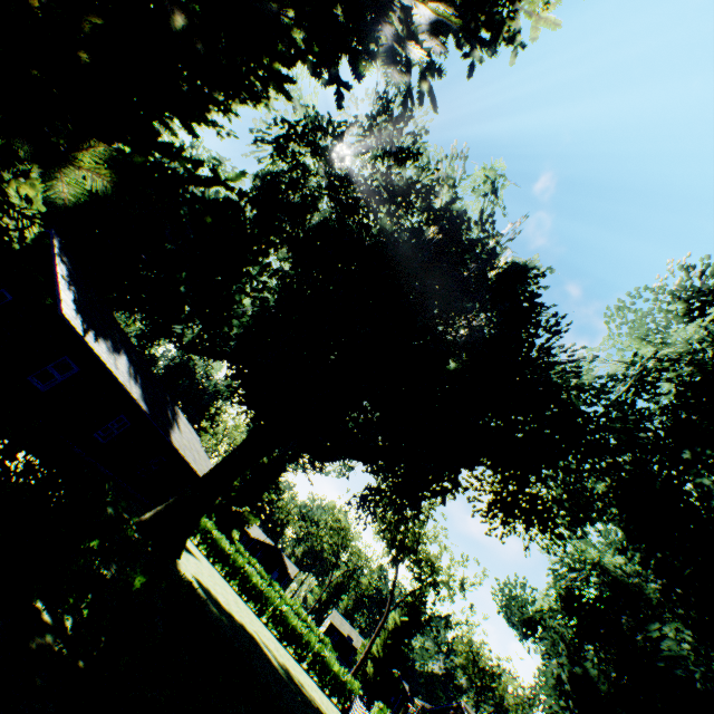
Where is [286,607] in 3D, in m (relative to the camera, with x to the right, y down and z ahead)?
(-5.79, 20.47, 29.17)

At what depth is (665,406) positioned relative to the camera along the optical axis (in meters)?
17.4

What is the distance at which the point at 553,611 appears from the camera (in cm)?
2814

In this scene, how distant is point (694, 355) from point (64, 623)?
24.7m

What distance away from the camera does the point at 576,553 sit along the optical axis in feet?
84.8

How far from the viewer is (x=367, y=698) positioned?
4503cm

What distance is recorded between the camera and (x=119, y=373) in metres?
17.3

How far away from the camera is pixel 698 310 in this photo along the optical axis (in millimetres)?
20312

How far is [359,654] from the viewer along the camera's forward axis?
49469 millimetres

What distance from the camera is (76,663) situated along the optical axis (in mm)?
5734

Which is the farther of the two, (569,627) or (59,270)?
(569,627)

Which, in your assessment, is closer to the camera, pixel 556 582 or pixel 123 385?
pixel 123 385

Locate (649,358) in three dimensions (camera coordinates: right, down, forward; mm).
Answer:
(15458, 88, 18844)

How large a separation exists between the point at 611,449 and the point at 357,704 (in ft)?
81.7

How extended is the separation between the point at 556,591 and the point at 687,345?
66.8ft

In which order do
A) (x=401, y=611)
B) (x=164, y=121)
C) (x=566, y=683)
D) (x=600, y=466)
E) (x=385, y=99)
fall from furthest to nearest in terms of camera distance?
(x=401, y=611) > (x=566, y=683) > (x=385, y=99) > (x=600, y=466) > (x=164, y=121)

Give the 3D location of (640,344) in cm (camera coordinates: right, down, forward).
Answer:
(1483, -67, 1864)

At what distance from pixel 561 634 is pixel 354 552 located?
169 ft

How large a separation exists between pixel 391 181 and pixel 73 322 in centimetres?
1638

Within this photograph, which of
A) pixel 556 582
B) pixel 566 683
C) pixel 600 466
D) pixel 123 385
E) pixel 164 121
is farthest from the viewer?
pixel 556 582

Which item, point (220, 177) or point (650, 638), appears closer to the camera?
point (220, 177)

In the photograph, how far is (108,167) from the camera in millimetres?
4656

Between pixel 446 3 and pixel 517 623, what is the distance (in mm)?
37105
